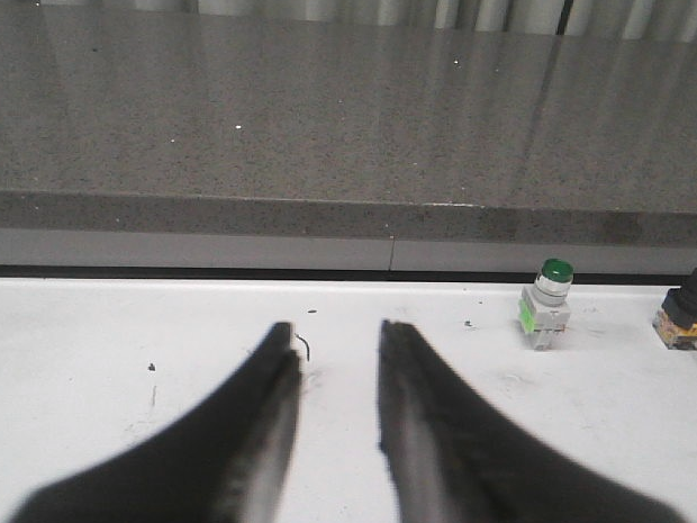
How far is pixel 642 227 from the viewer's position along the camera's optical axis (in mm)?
527

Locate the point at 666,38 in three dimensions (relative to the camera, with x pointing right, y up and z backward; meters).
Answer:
(0.617, 0.433, -1.062)

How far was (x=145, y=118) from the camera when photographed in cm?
60.1

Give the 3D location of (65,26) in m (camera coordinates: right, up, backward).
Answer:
(-0.442, 0.367, -0.851)

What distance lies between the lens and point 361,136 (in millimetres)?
602

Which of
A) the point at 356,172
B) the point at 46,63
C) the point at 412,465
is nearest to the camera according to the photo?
the point at 412,465

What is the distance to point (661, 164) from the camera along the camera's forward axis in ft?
1.957

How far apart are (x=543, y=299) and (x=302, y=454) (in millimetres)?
231

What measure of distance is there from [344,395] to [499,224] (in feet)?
0.704

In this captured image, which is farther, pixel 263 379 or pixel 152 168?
pixel 152 168

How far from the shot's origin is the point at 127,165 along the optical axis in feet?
1.689

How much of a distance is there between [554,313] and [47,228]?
17.62 inches

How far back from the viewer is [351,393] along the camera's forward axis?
0.443 m

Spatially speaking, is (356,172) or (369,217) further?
(356,172)

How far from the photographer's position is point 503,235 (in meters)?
0.524

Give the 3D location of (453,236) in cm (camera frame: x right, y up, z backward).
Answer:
(10.0, 2.4, -52.2)

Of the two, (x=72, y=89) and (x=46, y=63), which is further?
(x=46, y=63)

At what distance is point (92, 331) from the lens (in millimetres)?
474

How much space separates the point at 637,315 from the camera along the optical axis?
1.776ft

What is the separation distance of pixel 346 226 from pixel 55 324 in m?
0.266

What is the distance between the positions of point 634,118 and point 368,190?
41.1cm

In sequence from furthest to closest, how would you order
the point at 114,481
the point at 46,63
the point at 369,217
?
the point at 46,63 → the point at 369,217 → the point at 114,481

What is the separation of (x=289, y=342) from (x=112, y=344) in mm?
405
